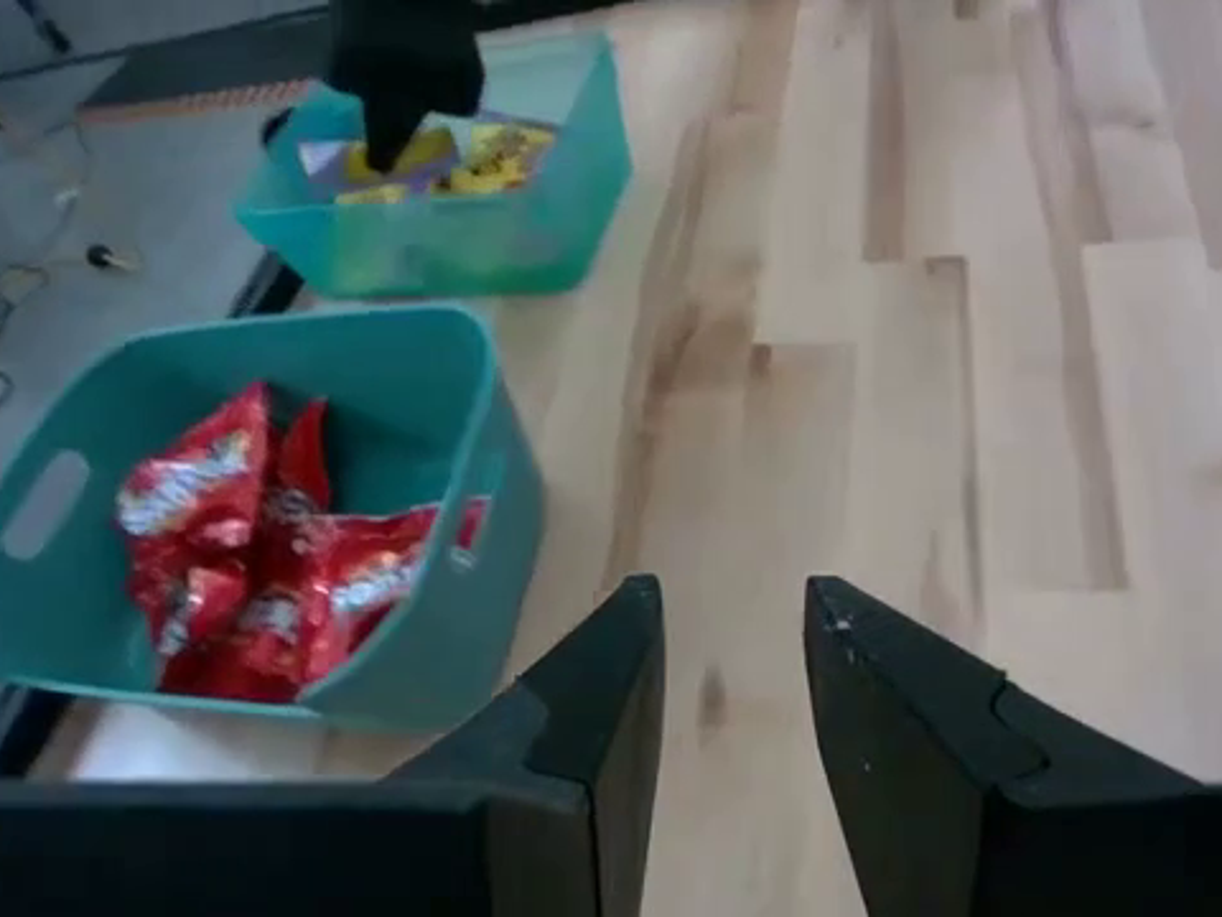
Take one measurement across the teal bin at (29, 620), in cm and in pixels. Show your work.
Actual size: about 21.0 cm
Opposite edges: (6, 473), (537, 530)
Apparent size = sqrt((537 - 6)^2 + (530 - 473)^2) = 534 px
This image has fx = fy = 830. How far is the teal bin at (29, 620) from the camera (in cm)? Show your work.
Depth = focal length * actual size / apparent size = 830 * 21.0 / 534 = 32.6 cm
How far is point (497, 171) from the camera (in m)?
0.435
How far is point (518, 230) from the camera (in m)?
0.378
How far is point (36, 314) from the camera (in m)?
2.360
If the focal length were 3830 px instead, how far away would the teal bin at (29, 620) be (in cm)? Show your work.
Depth = focal length * actual size / apparent size = 3830 * 21.0 / 534 = 150.6 cm
